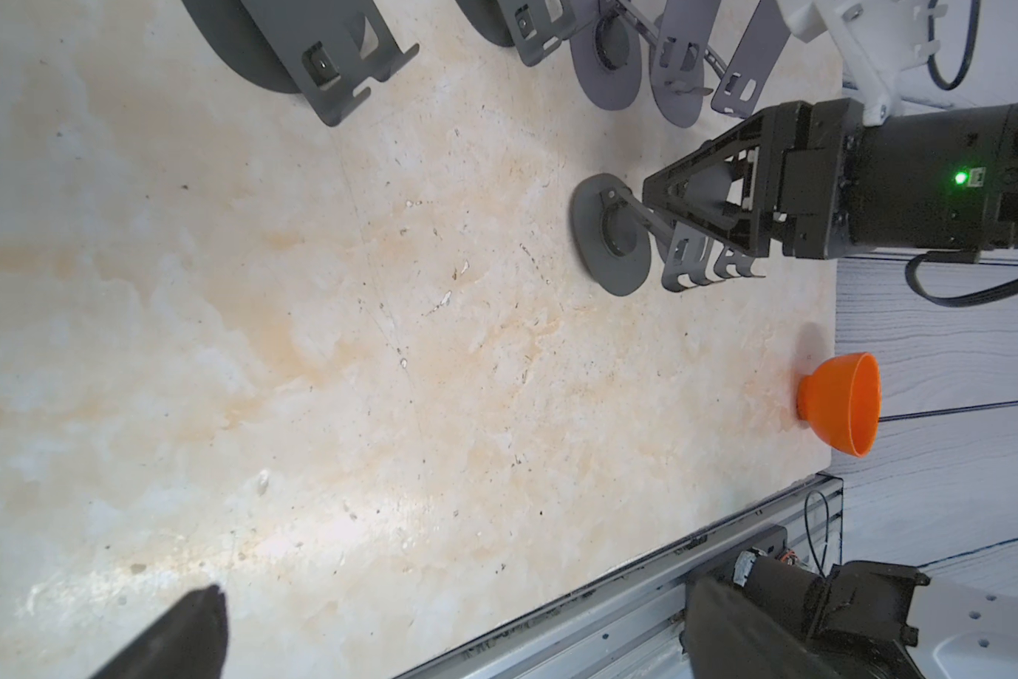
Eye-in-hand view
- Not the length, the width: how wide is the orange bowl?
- ~9.3 centimeters
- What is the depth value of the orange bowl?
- ~54.0 centimeters
